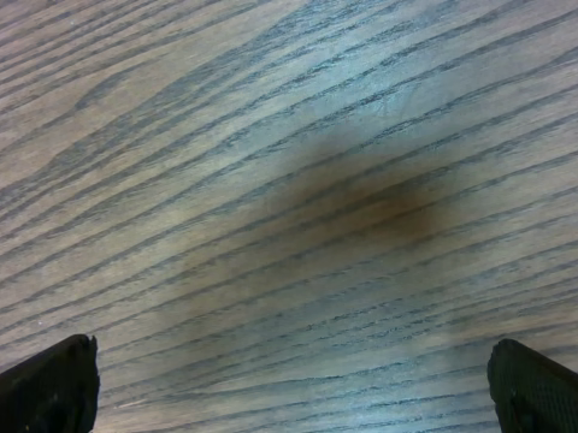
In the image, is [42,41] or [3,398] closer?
[3,398]

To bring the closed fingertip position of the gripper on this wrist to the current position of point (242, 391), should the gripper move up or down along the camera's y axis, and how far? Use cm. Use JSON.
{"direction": "down", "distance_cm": 3.1}

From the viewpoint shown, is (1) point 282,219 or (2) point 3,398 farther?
(1) point 282,219

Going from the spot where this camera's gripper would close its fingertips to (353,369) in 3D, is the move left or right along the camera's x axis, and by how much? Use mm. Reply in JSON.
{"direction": "right", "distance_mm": 20}

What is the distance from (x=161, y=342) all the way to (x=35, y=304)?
0.054m

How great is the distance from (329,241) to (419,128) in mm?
47

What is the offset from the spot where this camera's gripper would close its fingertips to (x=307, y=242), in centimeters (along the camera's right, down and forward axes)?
(0.3, -2.6, 4.0)

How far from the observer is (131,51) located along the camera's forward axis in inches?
5.38

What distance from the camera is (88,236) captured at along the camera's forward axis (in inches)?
5.88

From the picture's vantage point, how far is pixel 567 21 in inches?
4.43

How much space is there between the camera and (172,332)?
149mm

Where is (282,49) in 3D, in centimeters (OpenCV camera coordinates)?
(-0.2, -5.5, 12.8)

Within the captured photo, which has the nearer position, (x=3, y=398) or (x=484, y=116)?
(x=3, y=398)

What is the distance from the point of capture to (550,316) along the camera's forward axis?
0.125 meters

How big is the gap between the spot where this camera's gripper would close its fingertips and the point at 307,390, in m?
0.057

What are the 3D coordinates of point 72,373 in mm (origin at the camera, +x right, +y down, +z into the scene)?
(-48, 35, 87)

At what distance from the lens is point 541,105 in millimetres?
117

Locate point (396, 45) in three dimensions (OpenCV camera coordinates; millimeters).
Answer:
(34, -54, 122)

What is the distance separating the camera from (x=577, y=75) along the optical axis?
11.4 centimetres

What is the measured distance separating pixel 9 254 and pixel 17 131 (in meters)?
0.048

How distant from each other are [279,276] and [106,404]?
0.091m

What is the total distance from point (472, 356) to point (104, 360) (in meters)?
0.138

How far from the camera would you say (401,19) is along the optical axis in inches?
4.74

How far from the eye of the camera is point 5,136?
14.9 centimetres

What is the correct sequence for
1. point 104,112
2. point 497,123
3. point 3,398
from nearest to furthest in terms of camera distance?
point 3,398
point 497,123
point 104,112

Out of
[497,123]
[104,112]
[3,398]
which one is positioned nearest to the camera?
[3,398]

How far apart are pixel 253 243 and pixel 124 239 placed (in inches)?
1.94
